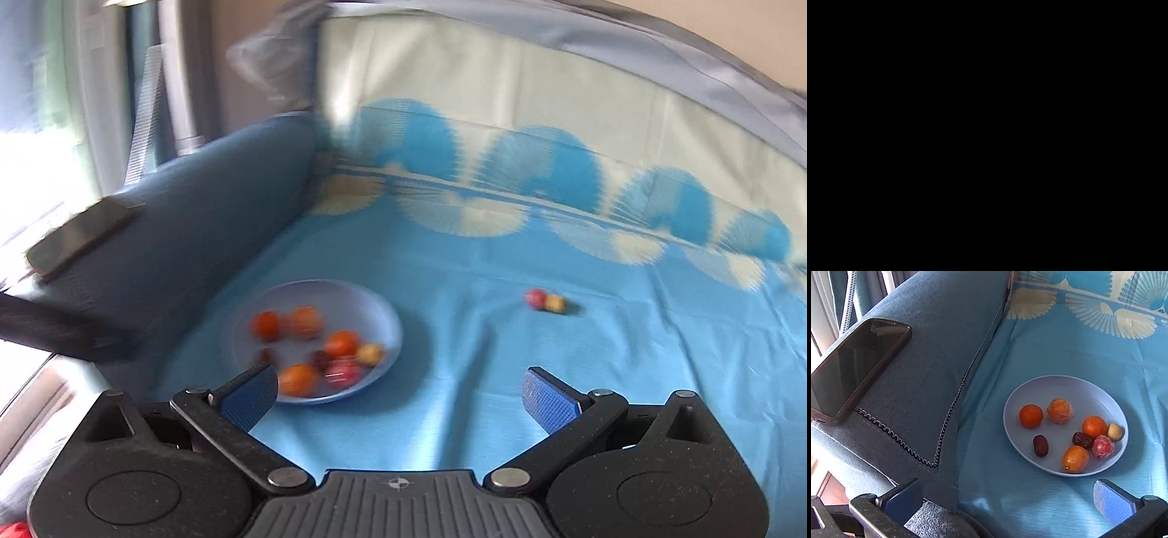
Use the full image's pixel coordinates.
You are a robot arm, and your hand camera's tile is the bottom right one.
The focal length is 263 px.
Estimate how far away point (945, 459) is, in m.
0.32
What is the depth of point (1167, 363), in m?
0.53
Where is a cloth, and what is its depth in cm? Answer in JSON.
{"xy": [1140, 401], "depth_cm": 45.5}
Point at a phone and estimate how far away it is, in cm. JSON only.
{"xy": [854, 367], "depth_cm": 24.7}
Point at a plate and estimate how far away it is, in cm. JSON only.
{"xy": [1017, 397], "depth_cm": 41.9}
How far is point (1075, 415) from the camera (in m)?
0.42
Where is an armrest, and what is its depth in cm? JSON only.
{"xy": [933, 337], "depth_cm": 33.5}
